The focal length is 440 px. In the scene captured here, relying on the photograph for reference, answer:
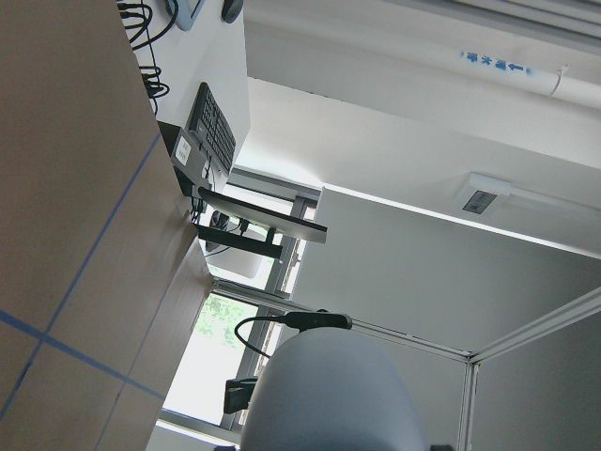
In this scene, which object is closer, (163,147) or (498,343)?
(163,147)

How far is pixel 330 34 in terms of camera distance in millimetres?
2438

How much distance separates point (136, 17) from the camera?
2.409 feet

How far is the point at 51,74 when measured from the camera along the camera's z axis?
0.507 meters

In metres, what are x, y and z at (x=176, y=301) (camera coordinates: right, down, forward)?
(-0.332, 0.197, 1.165)

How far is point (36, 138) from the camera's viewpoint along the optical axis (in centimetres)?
51.2

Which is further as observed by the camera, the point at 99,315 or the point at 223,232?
the point at 223,232

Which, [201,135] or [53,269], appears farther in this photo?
[201,135]

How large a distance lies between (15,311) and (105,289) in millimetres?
215

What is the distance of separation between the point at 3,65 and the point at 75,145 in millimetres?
156

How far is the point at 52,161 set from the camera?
0.549 meters

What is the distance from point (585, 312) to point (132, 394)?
1.057 m

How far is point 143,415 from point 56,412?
1.540 ft

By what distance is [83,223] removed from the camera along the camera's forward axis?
2.136 ft

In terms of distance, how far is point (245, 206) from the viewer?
1.008 m

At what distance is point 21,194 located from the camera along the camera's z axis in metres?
0.512

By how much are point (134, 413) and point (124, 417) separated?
0.057 m

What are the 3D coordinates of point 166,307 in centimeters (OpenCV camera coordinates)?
(-33.9, 20.4, 110.5)

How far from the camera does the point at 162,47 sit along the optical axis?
0.926 m

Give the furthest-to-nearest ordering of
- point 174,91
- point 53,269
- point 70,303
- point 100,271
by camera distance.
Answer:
point 174,91 > point 100,271 > point 70,303 > point 53,269

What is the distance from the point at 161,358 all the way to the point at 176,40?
31.61 inches

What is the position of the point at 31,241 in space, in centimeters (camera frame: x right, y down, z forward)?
(-34.2, 1.9, 55.2)

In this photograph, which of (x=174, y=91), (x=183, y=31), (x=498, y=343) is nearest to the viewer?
(x=183, y=31)
